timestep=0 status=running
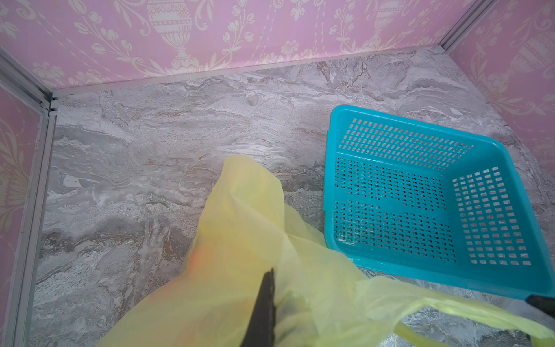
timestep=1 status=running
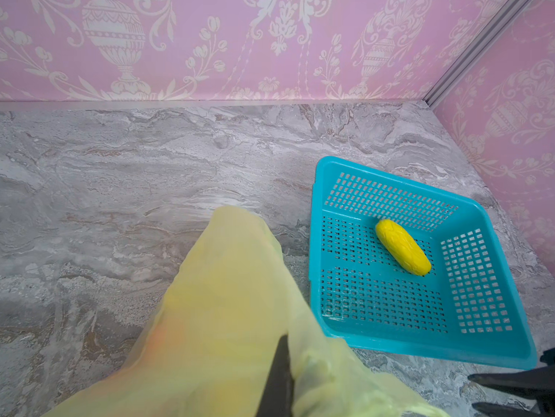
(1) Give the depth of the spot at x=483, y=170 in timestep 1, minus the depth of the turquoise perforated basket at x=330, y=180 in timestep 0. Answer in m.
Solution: 0.407 m.
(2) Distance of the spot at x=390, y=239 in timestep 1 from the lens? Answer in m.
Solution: Roughly 0.453 m.
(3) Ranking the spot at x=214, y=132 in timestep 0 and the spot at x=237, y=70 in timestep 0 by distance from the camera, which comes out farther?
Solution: The spot at x=237, y=70 in timestep 0.
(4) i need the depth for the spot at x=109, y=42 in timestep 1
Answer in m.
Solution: Roughly 0.416 m.
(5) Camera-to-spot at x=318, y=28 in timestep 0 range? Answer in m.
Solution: Roughly 0.516 m.
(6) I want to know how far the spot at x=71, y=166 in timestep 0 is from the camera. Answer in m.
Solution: Roughly 0.371 m.
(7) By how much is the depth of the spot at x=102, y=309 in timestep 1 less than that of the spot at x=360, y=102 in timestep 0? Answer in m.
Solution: 0.192 m.
